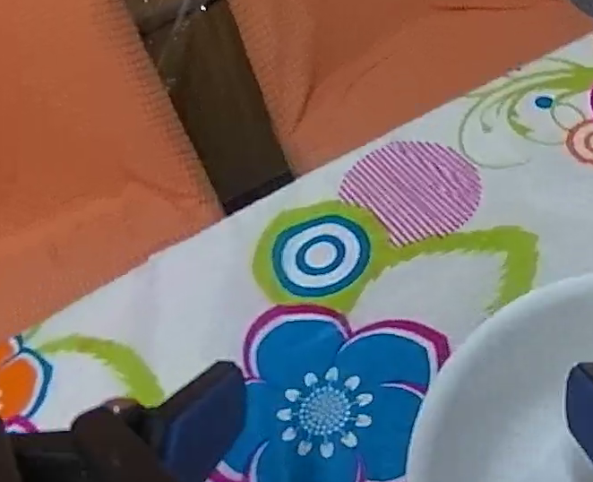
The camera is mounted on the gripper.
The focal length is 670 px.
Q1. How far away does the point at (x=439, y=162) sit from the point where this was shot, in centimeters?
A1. I'd estimate 28.0 centimeters.

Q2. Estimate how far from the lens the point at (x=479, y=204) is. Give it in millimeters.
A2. Roughly 260 millimeters from the viewpoint.

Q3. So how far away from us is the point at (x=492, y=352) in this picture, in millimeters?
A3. 169 millimeters or so.

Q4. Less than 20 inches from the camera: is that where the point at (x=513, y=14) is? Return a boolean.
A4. false

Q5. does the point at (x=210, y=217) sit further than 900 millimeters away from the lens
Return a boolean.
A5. false

